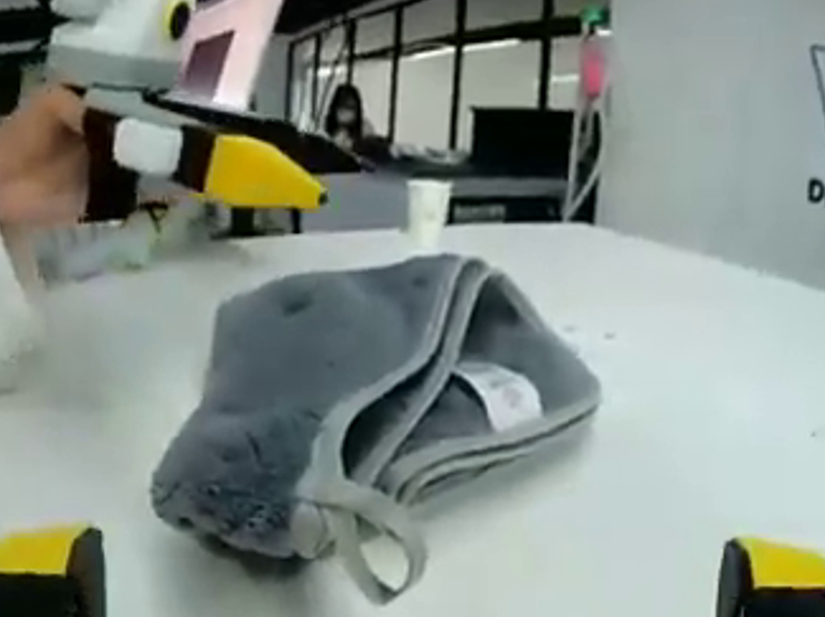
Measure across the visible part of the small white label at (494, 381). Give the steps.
Real span: about 3.7 cm
Endpoints: (479, 360), (524, 422)
Apparent span = sqrt((524 - 479)^2 + (422 - 360)^2) = 77 px
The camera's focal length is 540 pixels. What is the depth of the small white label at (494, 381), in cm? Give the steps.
Distance = focal length * real span / apparent span = 540 * 3.7 / 77 = 25.9 cm
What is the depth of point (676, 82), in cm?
230.2
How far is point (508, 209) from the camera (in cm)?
277.4
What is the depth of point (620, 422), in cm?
30.3
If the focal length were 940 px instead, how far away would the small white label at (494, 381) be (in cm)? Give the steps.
Distance = focal length * real span / apparent span = 940 * 3.7 / 77 = 45.2 cm
